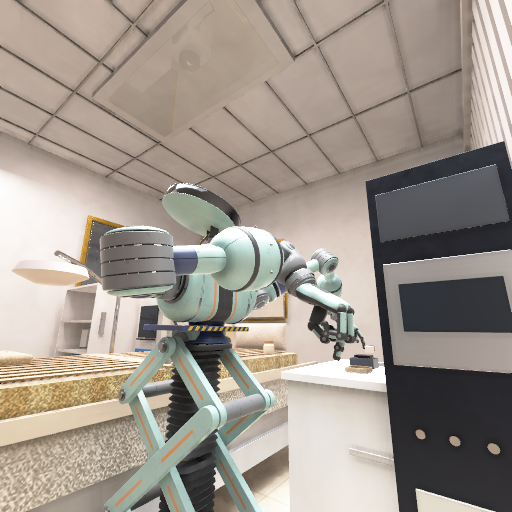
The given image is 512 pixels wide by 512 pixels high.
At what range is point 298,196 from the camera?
3936 millimetres

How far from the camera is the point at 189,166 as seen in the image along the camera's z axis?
3.520 metres

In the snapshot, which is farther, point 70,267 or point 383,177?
point 70,267

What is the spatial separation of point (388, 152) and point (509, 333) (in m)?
2.978

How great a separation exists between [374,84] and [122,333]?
321.5 centimetres

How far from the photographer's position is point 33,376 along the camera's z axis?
0.872m

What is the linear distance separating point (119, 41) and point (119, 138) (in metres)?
1.184

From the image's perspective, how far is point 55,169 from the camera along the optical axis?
3283 millimetres

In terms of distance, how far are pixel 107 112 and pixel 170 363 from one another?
2533 mm

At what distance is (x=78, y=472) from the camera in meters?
0.856

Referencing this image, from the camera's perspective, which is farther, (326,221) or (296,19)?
(326,221)

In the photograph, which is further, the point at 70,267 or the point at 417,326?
the point at 70,267

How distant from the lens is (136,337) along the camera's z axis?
2.840 m

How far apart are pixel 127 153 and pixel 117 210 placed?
90.0 cm

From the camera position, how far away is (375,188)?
3.351 feet

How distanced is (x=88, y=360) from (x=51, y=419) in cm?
58.6

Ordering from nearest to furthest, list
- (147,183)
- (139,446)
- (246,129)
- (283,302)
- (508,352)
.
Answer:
(508,352) < (139,446) < (246,129) < (283,302) < (147,183)

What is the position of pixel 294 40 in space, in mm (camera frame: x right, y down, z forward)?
(275, -1538, 1979)

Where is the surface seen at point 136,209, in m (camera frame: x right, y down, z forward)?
(-1.752, -0.682, 4.066)

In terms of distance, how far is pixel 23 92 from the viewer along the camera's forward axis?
2.440m

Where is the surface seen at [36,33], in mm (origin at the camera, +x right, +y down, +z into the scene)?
(-1544, -1565, 1950)

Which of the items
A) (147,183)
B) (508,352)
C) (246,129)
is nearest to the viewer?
(508,352)

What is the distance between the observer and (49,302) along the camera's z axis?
3.044 m
